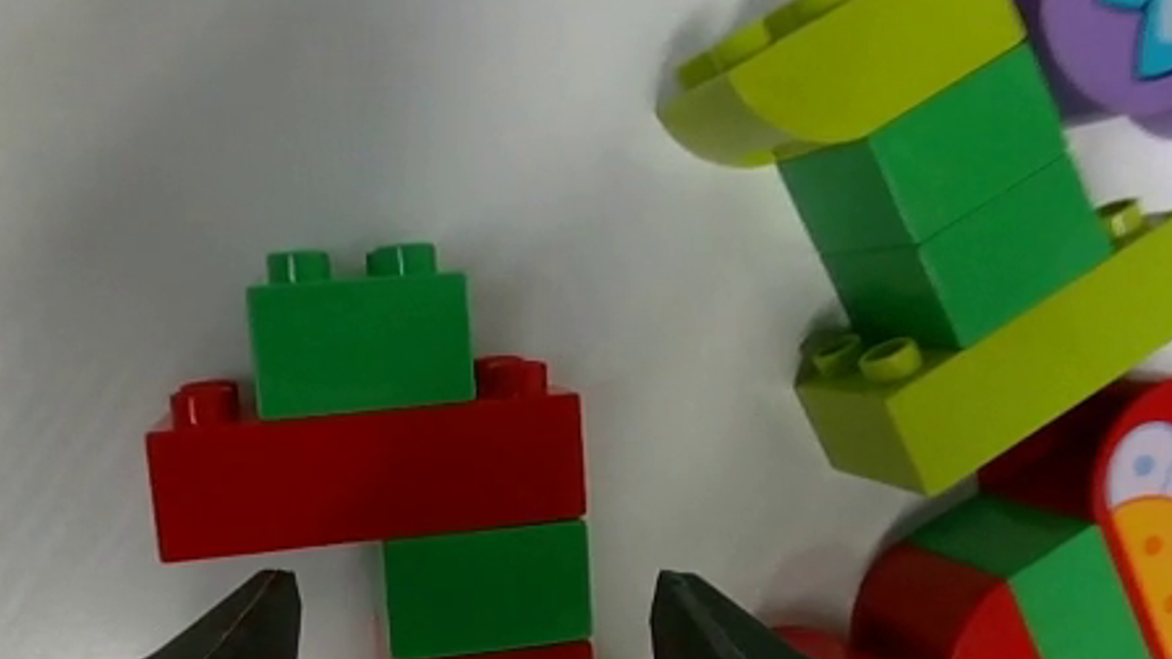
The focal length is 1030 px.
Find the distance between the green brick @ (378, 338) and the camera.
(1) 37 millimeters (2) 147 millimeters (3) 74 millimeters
(2) 147 millimeters
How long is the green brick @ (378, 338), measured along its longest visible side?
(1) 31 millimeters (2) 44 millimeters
(1) 31 millimeters
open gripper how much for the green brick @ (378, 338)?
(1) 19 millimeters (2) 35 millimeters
(1) 19 millimeters
